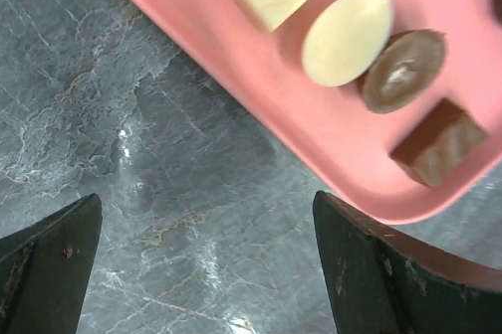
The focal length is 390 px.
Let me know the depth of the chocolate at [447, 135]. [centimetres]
Roughly 16.3 centimetres from the viewpoint.
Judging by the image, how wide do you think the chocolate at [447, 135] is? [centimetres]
I'd estimate 2.3 centimetres.
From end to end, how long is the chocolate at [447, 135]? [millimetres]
34 millimetres or so.
